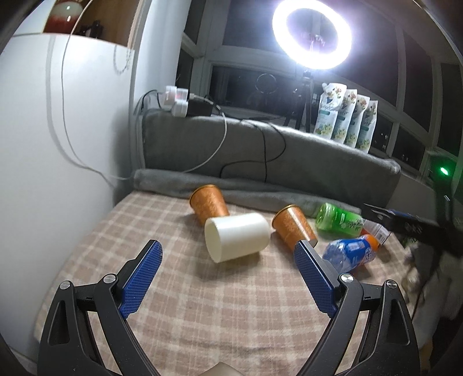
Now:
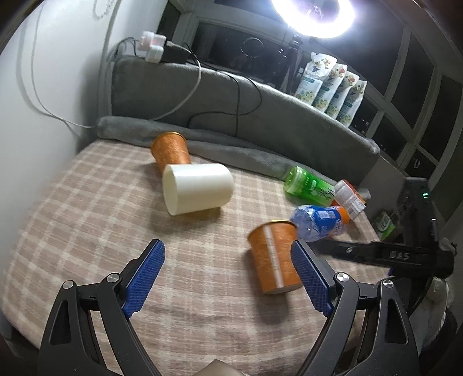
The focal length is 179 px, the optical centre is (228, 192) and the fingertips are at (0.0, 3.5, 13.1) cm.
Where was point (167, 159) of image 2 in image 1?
[207, 212]
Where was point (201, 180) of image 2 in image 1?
[241, 230]
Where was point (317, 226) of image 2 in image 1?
[348, 258]
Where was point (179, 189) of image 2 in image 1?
[222, 240]
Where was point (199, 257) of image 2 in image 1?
[243, 298]
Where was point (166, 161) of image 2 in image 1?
[206, 214]
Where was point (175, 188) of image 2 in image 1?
[219, 240]
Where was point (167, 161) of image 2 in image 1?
[206, 213]
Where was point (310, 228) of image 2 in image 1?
[342, 261]
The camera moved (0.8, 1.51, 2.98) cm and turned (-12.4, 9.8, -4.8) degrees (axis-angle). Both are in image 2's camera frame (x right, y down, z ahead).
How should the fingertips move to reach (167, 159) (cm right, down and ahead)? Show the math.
Match in image 1: (207, 212)
Lens distortion: too large to triangulate
Depth by eye ~ 27.9 cm
Right of the camera ~ -9.9 cm
Down from the camera ~ -5.5 cm
Offset = (right, down, depth) - fingertips = (-9.9, -5.5, 27.9) - (0.0, 3.5, 13.1) = (-9.9, -9.0, 14.8) cm
Is that point where the fingertips would close? no
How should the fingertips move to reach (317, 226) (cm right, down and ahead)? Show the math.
Match in image 1: (348, 258)
Lens distortion: too large to triangulate
Depth by eye ~ 26.1 cm
Right of the camera ~ 14.6 cm
Down from the camera ~ 5.4 cm
Offset = (right, down, depth) - fingertips = (14.6, 5.4, 26.1) - (0.0, 3.5, 13.1) = (14.6, 1.9, 13.0) cm
Is that point where the fingertips would close? no
